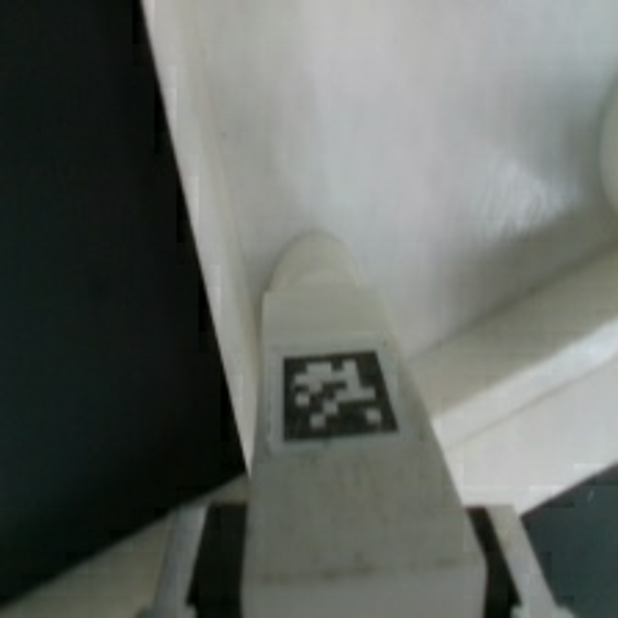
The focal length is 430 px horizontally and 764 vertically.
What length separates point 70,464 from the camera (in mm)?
153

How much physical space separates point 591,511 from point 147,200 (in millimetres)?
180

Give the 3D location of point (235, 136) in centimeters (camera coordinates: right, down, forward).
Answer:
(-2.4, -2.9, 13.5)

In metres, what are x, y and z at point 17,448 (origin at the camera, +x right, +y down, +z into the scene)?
(-0.101, 0.028, 0.150)

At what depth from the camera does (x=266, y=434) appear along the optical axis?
0.074 metres

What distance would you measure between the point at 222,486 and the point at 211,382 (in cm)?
2.4

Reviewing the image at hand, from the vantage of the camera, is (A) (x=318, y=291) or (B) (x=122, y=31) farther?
(B) (x=122, y=31)

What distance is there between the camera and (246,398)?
0.125 m

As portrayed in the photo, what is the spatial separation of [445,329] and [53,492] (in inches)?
5.57

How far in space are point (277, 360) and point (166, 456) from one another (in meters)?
0.085

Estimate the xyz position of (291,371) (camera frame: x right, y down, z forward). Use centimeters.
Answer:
(-0.4, 0.7, 8.5)

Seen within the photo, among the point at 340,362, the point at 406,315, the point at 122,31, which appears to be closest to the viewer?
the point at 340,362

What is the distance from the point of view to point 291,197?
0.460 feet

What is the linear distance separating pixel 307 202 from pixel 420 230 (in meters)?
0.038

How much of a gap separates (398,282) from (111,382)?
0.099 m

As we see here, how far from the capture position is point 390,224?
0.475 ft

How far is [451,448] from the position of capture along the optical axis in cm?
13.2

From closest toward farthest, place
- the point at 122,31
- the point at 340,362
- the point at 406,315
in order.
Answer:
the point at 340,362, the point at 122,31, the point at 406,315

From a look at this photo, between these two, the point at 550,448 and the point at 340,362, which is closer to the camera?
the point at 340,362

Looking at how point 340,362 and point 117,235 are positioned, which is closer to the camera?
point 340,362

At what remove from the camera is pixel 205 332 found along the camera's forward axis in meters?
0.148

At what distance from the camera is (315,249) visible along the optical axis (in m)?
0.134

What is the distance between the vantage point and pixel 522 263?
5.94 inches
